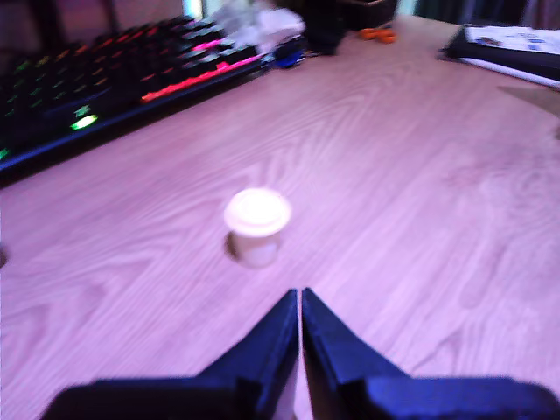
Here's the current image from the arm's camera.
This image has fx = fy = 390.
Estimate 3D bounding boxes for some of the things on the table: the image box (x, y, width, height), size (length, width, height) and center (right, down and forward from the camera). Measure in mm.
1. small white cup: [224, 188, 67, 80]; [32, 32, 41]; [-13, 15, 239] mm

